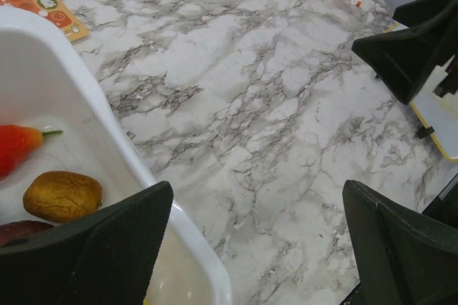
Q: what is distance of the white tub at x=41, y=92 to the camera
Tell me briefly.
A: Depth: 29.9 cm.
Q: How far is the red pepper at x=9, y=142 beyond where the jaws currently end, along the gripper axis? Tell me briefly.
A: About 11.2 cm.
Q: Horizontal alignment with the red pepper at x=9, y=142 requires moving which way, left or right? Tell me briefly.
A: Looks like left.
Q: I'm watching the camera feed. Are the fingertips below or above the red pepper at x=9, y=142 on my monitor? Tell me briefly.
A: The fingertips appear below the red pepper at x=9, y=142 in the photo.
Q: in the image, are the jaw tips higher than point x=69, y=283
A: Yes.
